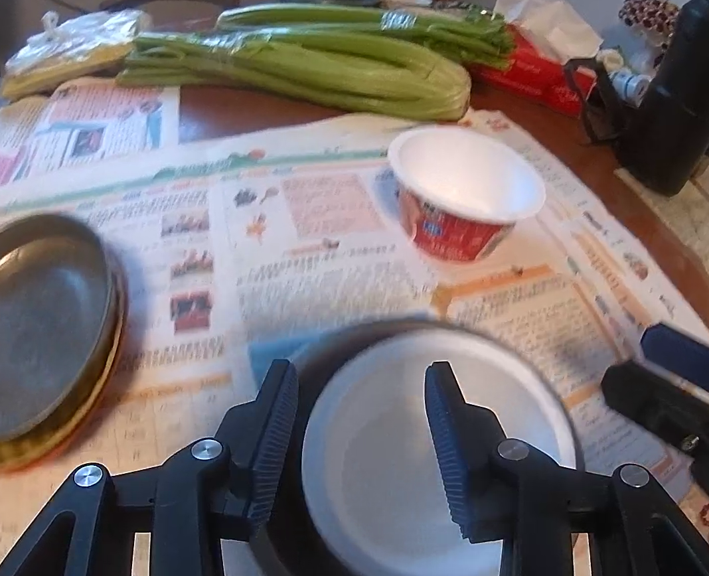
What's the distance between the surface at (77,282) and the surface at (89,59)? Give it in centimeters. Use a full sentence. As the crow flies, the surface at (77,282) to the surface at (89,59) is 36.8 cm.
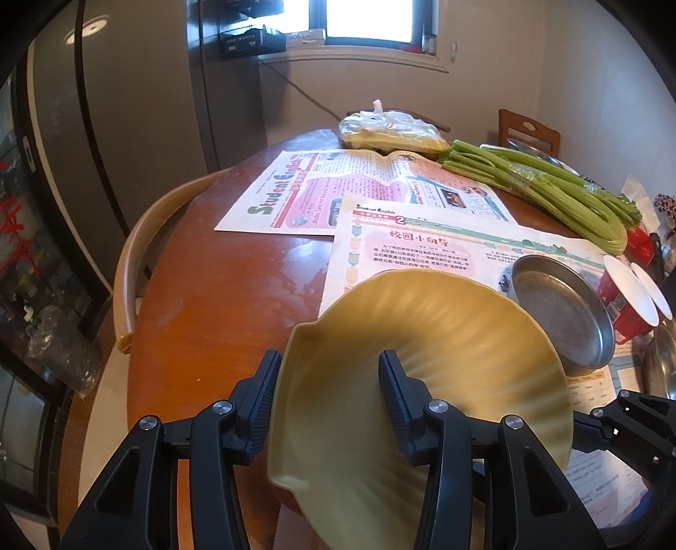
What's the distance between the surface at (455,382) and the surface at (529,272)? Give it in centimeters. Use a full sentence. As the crow flies, the surface at (455,382) to the surface at (529,272) is 17.7 cm.
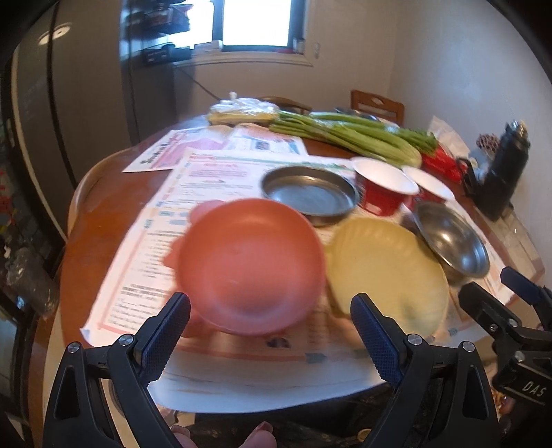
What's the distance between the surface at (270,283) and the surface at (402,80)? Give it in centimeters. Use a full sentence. As the crow flies, the surface at (270,283) to the surface at (402,80) is 164.9 cm.
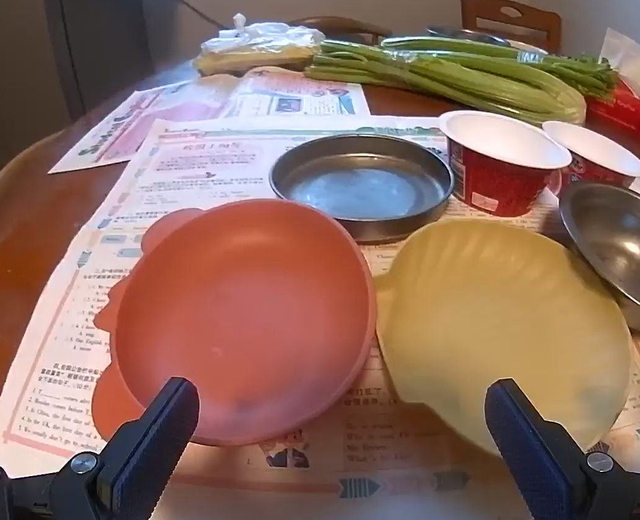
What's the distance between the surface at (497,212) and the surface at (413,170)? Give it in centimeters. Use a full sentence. As the crow flies, the surface at (497,212) to the surface at (413,170) is 8.5 cm.
